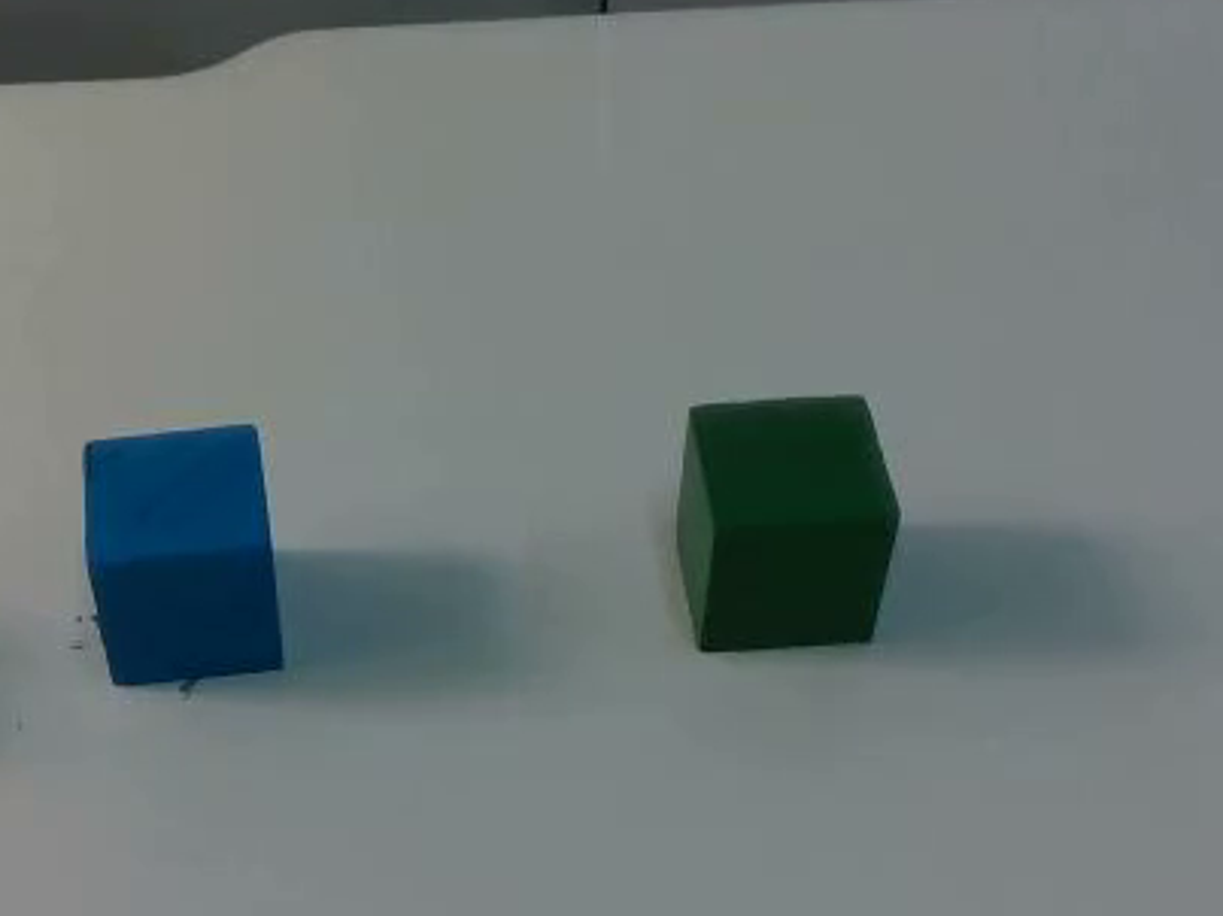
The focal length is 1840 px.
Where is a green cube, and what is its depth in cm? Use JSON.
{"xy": [790, 520], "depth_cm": 48.3}
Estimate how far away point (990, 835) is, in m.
0.477
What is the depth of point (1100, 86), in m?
0.699
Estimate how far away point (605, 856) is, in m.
0.478
